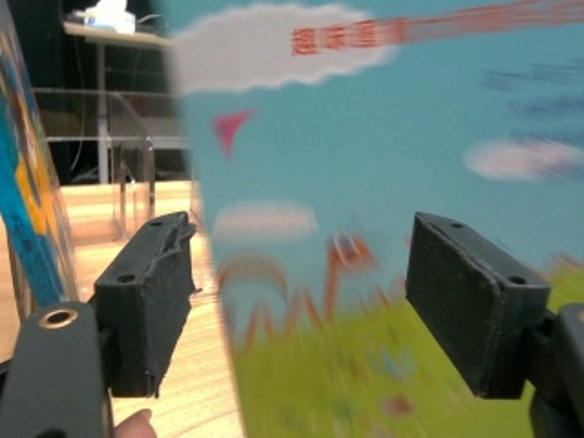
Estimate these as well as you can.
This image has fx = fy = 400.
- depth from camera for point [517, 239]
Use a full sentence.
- Measured from the camera, point [517, 239] is 146 mm away.
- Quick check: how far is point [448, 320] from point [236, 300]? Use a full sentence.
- Point [448, 320] and point [236, 300] are 79 mm apart.
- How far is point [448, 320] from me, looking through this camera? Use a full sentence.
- Along the camera's viewing axis, point [448, 320] is 86 mm out.
